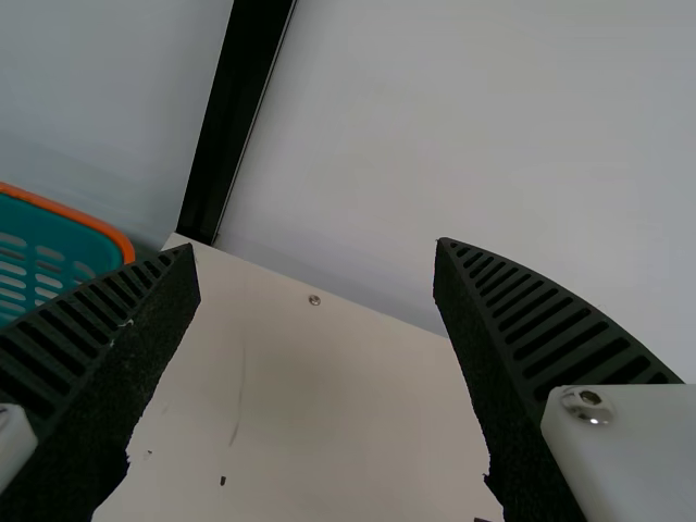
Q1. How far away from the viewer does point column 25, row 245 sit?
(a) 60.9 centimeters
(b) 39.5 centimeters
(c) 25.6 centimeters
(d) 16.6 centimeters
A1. (b) 39.5 centimeters

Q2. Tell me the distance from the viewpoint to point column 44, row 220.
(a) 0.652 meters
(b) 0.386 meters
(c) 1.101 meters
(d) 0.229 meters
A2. (b) 0.386 meters

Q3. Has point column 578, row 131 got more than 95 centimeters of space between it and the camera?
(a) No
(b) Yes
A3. (a) No

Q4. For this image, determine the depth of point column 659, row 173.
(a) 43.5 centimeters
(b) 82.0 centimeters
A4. (a) 43.5 centimeters

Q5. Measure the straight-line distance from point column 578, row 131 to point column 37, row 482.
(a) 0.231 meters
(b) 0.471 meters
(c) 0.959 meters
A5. (b) 0.471 meters

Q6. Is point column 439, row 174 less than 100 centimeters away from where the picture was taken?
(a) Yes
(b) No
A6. (a) Yes

